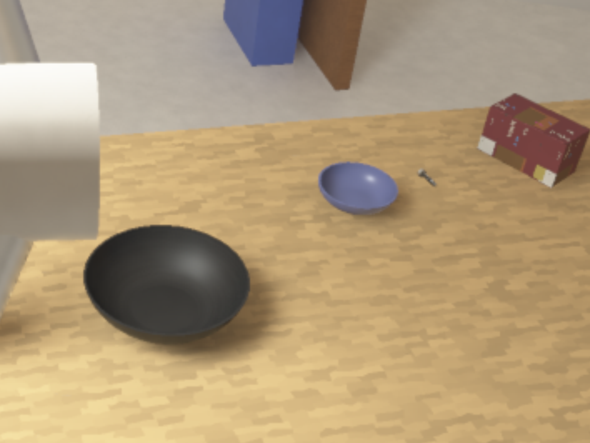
what's the gap in depth from pixel (164, 185) to pixel (229, 49)
Report lengths in m.
Answer:
1.66 meters
Depth reading at the box located at (534, 139) in m?
Answer:
1.34 meters
How much distance separates the camera from the bowl located at (357, 187) in m?
Answer:
1.29 meters
What's the distance to pixel (25, 388) from the camera position in m?
Answer:
0.94 meters
How far off is pixel (404, 179) from whoever took this picture in m?
Answer:
1.33 meters
